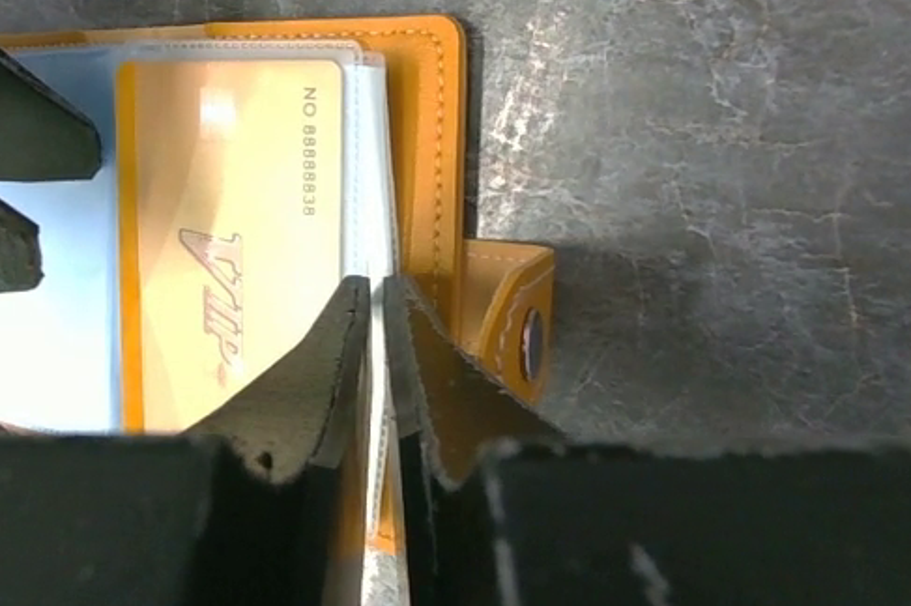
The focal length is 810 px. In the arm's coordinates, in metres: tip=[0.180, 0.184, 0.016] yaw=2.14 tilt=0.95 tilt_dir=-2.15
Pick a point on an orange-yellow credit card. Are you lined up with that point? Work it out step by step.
Orange-yellow credit card: pixel (232, 173)
Going straight down, the gripper lands at: (402, 285)
Error right in the picture ≈ -0.034 m
Error up in the picture ≈ 0.022 m
Picture right, in the arm's axes = (cos(yaw), sin(yaw)) = (cos(2.14), sin(2.14)) = (-0.539, 0.842)
Picture up, in the arm's axes = (-sin(yaw), cos(yaw)) = (-0.842, -0.539)
Move = error right × picture right + error up × picture up = -0.034 × (-0.539, 0.842) + 0.022 × (-0.842, -0.539) = (0.000, -0.040) m
Target = tip + move = (0.180, 0.184) + (0.000, -0.040) = (0.180, 0.144) m
Distance to move = √(0.000² + (-0.040)²) = 0.040 m
Lined up (within 0.02 m)? 0.040 ≥ 0.02, so no
